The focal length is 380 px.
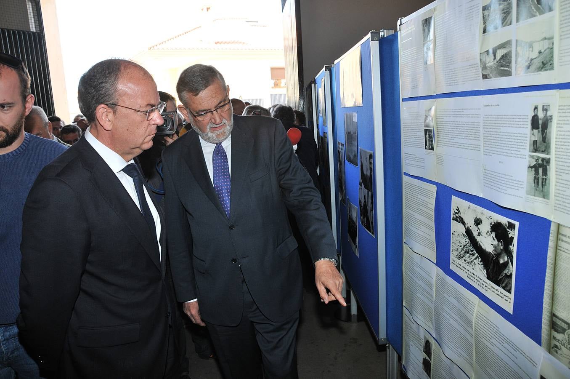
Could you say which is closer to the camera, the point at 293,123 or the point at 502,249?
the point at 502,249

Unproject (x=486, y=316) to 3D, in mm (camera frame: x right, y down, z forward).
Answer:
(635, 401, 1186)

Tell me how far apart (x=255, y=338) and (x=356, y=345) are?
1.27 meters

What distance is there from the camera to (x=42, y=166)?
163 centimetres

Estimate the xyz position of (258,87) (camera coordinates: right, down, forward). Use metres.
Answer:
(-1.61, -6.26, 23.17)

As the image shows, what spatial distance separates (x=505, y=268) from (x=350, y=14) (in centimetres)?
751

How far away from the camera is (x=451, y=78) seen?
1243 mm

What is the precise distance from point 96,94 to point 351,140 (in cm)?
159

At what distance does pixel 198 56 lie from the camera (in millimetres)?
21609

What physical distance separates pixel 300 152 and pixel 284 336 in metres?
2.43

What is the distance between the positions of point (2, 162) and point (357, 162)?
1.82 metres

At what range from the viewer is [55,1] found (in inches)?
498

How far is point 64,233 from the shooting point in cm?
125

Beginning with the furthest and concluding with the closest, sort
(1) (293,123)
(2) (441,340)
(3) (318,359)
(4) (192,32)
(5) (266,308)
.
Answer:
(4) (192,32)
(1) (293,123)
(3) (318,359)
(5) (266,308)
(2) (441,340)

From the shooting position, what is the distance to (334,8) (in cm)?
752

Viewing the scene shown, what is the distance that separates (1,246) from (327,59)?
7071mm

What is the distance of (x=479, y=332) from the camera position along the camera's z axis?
1.23 m

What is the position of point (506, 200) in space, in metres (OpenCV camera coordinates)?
(0.60, 0.03, 1.02)

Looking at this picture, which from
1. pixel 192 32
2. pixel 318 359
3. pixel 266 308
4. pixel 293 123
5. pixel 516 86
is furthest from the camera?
pixel 192 32

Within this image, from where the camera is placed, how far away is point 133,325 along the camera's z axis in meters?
1.45

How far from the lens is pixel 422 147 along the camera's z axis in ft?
5.00

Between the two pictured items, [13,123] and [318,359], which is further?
[318,359]

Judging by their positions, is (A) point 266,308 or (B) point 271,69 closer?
(A) point 266,308
